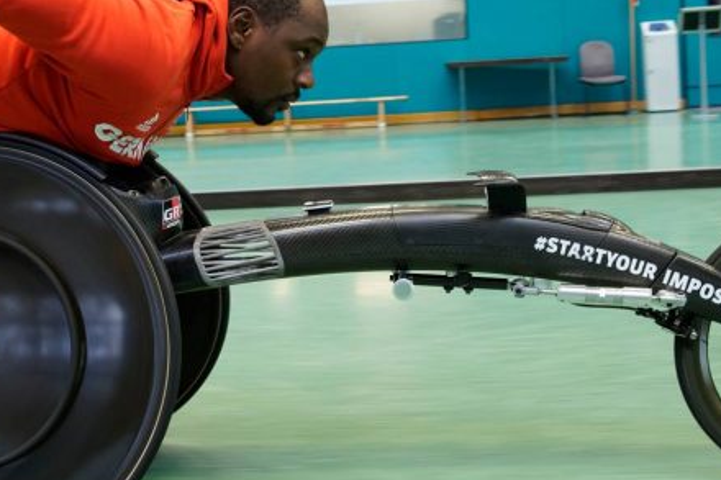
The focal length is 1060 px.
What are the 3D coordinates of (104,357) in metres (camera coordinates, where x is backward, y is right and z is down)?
(-2.01, -0.49, 0.22)

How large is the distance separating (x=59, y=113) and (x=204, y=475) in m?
0.98

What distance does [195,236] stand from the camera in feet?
7.42

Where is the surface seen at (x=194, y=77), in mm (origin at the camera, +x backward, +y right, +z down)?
(-2106, -335, -326)

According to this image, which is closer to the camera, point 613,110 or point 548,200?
point 548,200

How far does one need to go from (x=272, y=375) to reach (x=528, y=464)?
1.08 metres

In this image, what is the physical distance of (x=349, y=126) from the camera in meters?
15.7

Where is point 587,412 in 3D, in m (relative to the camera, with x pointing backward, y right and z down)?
(-2.98, 0.61, 0.46)

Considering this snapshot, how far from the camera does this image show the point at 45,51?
1.81m

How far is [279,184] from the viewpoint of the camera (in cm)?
802

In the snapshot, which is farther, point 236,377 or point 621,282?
point 236,377

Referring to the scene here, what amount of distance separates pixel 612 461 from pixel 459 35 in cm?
1408

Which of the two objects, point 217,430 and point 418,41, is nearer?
point 217,430

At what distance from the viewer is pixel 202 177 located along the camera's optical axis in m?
8.90

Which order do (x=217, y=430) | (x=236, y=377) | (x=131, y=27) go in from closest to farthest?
(x=131, y=27) → (x=217, y=430) → (x=236, y=377)

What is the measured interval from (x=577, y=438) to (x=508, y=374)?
61 cm

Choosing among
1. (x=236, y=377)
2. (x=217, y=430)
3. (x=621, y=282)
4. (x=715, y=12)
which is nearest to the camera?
(x=621, y=282)

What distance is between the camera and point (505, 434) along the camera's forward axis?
281 cm

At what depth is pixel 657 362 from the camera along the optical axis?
11.3 feet

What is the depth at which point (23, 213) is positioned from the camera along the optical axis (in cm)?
201

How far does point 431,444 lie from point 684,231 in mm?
3298

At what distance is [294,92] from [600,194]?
5.52 meters

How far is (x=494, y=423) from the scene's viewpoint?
9.54 feet
